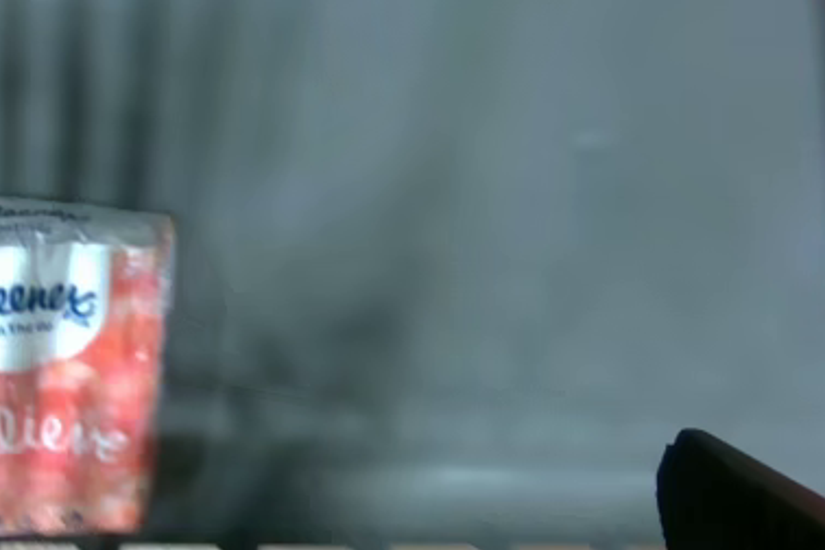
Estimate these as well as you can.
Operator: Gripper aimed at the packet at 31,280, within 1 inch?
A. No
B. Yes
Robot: A
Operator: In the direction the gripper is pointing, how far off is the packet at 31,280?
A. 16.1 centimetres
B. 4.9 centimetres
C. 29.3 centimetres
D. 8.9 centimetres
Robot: B
